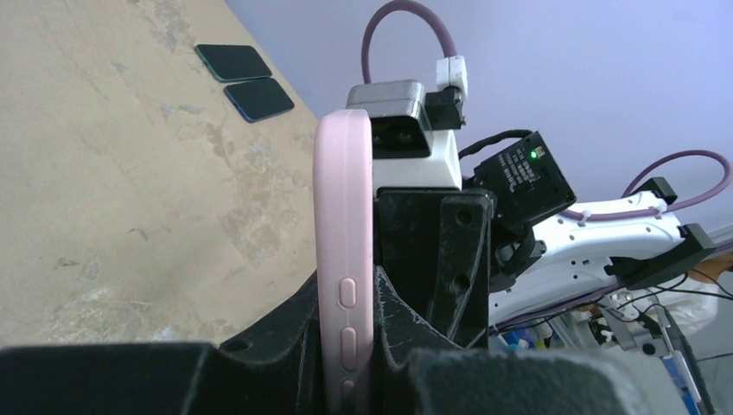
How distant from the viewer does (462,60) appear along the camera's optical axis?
0.196m

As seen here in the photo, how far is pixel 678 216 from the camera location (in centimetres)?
70.8

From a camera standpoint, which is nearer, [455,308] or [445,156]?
[455,308]

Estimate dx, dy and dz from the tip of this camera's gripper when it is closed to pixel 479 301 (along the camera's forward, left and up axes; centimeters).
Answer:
(5.0, -6.5, -2.4)

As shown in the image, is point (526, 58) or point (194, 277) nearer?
point (194, 277)

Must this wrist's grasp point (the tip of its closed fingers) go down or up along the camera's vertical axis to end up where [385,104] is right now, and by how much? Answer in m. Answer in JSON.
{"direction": "up", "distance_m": 0.077}

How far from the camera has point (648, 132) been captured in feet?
2.163

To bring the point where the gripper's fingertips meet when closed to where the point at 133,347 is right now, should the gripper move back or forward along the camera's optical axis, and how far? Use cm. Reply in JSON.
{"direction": "back", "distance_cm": 11.4}

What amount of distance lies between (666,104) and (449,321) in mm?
697

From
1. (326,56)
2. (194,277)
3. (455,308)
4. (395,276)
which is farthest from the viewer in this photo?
(326,56)

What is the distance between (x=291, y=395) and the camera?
0.205ft

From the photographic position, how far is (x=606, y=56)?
62.7cm

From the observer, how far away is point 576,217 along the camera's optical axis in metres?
0.361

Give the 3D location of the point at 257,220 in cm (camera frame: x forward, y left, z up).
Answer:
(52.1, 16.2, -1.4)

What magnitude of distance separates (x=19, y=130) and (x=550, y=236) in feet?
1.660

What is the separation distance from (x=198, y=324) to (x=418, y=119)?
1.098 ft

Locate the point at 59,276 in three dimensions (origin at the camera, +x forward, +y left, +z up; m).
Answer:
(0.315, 0.268, -0.056)

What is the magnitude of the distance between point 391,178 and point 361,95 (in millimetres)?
50

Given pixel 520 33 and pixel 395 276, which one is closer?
pixel 395 276

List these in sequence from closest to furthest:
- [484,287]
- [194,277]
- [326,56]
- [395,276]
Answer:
[484,287] < [395,276] < [194,277] < [326,56]

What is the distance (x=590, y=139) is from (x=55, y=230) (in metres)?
0.796

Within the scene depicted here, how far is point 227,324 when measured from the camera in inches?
16.23

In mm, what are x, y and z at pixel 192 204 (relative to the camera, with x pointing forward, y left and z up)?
(452, 220, 8)

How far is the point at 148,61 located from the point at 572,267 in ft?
2.081

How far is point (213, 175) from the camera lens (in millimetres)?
498

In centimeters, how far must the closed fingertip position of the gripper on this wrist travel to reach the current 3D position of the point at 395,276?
7.4

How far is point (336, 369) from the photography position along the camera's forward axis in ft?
0.287
